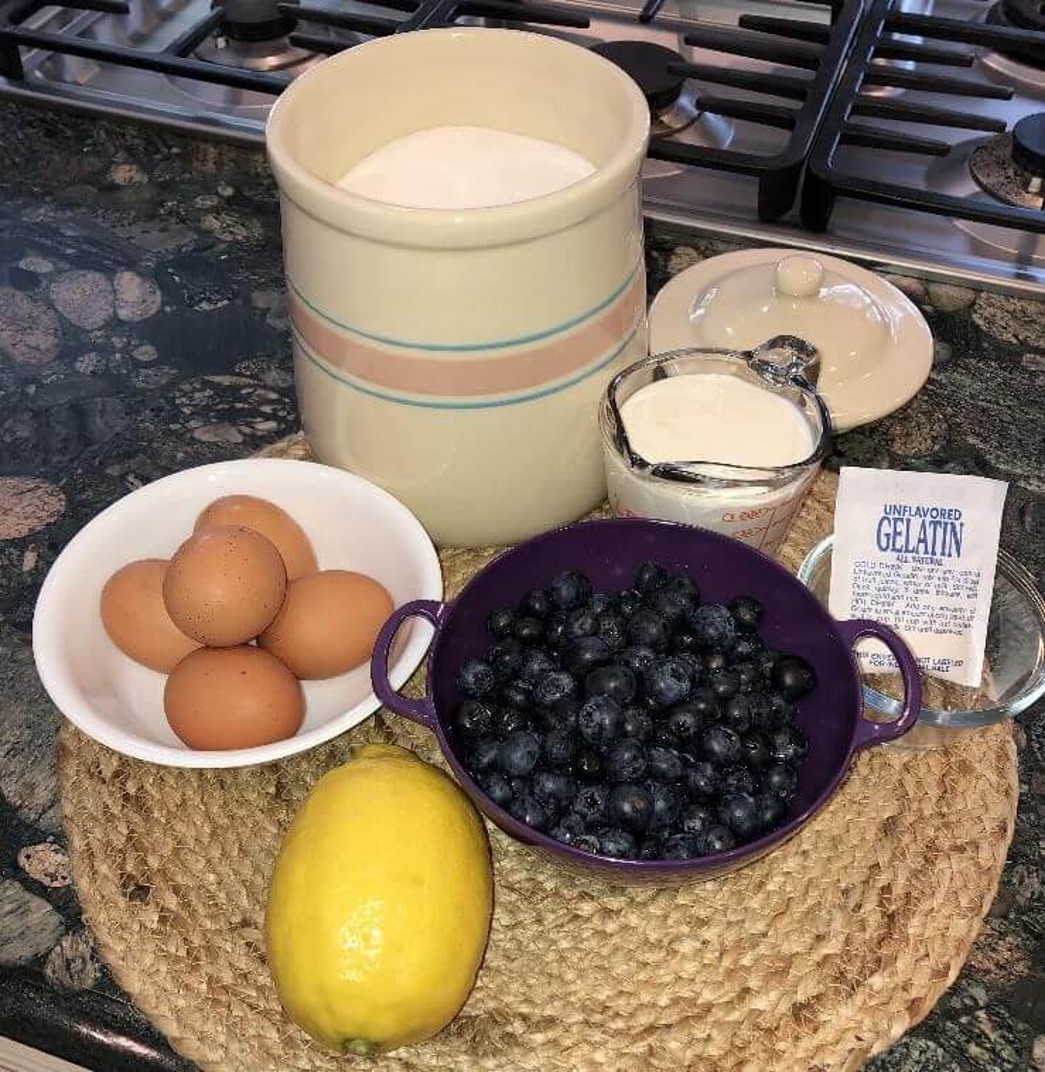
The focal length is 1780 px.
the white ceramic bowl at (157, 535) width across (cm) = 15.9
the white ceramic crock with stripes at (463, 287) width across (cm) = 13.3
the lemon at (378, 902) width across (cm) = 7.3
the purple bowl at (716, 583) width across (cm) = 13.4
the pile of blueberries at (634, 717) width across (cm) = 12.5
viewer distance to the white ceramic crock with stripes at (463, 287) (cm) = 62.8
